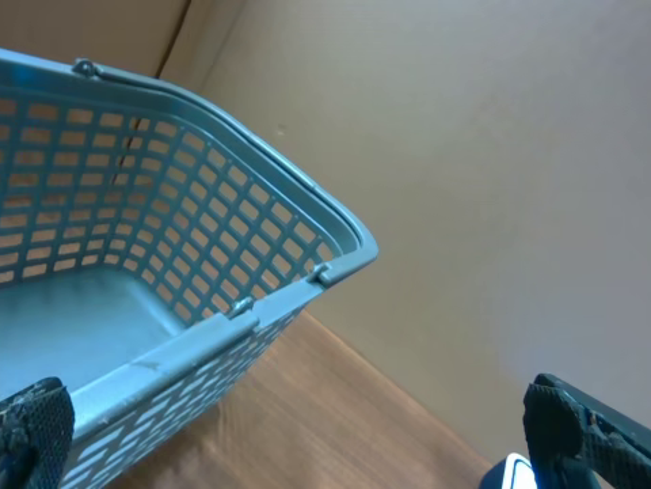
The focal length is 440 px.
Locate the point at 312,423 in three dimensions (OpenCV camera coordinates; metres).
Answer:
(-0.018, 0.241, 0.593)

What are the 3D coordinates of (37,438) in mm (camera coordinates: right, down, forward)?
(-53, 36, 77)

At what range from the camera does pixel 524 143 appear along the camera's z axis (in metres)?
0.645

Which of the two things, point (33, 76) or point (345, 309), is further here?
point (345, 309)

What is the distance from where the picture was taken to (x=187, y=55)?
719 millimetres

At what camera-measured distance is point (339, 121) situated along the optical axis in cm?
72.6

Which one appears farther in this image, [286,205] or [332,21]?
[332,21]

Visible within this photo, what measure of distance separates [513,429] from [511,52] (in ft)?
1.935

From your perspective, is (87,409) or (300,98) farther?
(300,98)

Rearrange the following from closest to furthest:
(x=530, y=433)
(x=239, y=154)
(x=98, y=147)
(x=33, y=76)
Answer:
(x=530, y=433) < (x=33, y=76) < (x=98, y=147) < (x=239, y=154)

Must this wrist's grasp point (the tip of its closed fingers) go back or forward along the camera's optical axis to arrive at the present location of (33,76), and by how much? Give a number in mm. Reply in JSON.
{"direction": "forward", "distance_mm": 227}

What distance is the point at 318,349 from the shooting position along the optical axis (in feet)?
2.422

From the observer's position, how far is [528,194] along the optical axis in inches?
25.90

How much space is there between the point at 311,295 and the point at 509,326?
0.523 metres

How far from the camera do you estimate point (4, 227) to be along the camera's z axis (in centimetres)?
39.0

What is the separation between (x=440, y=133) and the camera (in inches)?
26.75

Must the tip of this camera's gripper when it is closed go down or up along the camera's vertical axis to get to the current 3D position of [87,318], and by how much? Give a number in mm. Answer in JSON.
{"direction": "down", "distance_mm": 47}

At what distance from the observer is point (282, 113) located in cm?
75.5

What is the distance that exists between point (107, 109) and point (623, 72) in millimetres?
629

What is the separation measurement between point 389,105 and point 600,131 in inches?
11.44

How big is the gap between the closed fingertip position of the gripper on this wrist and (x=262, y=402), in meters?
0.511

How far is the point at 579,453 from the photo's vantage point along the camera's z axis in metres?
0.073

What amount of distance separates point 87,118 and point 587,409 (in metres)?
0.442

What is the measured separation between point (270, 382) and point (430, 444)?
290mm

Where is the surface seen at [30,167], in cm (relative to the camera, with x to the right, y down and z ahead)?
(-26.1, -6.8, 37.4)

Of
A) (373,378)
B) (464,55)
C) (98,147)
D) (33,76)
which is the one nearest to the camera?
(33,76)

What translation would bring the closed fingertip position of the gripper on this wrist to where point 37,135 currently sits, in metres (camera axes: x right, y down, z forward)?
(-0.239, -0.127, 0.263)
